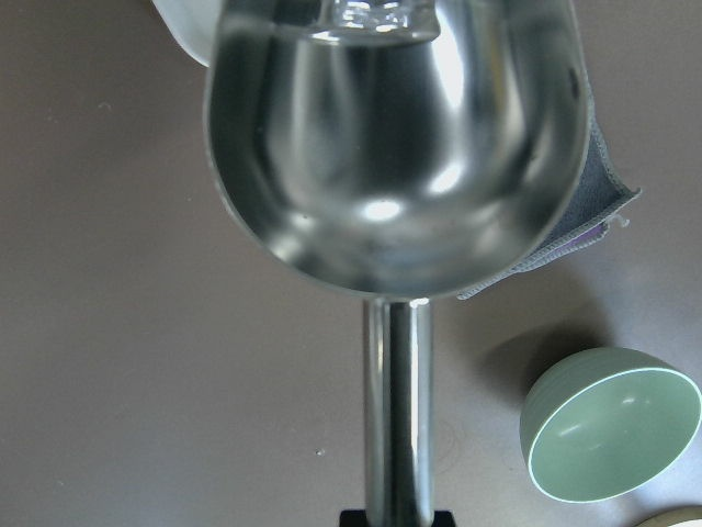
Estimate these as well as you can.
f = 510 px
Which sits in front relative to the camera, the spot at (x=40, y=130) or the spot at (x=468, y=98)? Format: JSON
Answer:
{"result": "spot at (x=468, y=98)"}
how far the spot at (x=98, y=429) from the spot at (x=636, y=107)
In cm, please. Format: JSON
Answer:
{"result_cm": 41.8}
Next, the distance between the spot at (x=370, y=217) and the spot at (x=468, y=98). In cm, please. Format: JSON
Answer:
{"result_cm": 3.6}
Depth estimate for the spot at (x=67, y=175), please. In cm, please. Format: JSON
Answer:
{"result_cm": 27.8}
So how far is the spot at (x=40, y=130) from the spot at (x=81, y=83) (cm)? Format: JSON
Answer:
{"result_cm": 3.4}
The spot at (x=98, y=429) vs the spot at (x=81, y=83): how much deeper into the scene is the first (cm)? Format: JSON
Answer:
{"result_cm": 10.4}
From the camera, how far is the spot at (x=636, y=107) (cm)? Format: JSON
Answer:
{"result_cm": 30.9}
